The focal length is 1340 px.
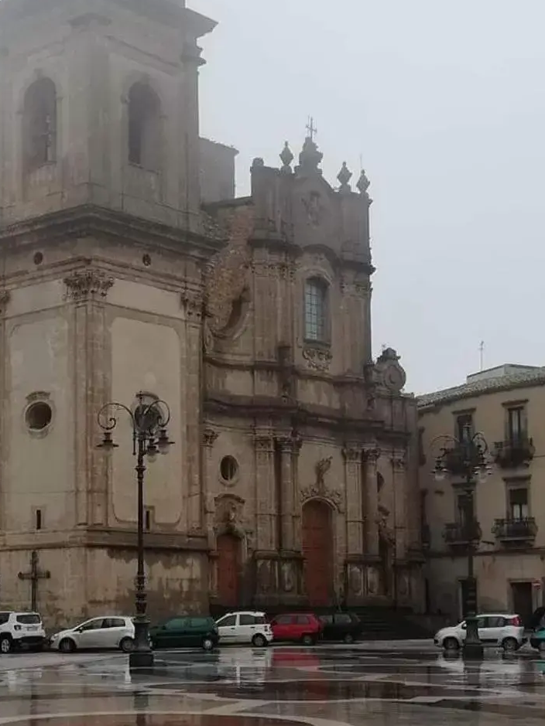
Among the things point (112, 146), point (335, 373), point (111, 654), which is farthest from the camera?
point (335, 373)

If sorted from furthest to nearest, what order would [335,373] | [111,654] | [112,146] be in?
[335,373] → [112,146] → [111,654]

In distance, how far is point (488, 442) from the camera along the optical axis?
6490 centimetres

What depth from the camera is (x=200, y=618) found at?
48.3 metres

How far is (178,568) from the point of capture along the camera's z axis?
50029mm

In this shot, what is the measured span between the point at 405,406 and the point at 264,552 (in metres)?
14.1

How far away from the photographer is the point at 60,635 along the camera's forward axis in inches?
1758

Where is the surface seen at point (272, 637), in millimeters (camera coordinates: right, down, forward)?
(29, 10395, 50400)

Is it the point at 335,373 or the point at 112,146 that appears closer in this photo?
the point at 112,146

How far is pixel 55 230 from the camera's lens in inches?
1948

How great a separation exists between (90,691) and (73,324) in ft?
82.2

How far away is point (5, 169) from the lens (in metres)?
52.4

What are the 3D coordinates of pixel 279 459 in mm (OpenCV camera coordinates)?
(275, 4140, 57387)

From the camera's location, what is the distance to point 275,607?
55145 millimetres

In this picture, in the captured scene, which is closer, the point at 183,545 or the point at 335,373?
the point at 183,545

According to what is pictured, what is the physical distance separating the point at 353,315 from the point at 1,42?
68.6 feet

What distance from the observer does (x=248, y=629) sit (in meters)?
48.9

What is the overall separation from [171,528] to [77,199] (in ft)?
42.0

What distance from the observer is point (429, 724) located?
17692mm

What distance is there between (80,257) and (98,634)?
1386cm

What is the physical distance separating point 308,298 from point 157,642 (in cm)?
2120

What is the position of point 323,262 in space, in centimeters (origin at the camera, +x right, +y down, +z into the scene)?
(230, -461, 6262)

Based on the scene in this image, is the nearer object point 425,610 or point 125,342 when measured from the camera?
point 125,342
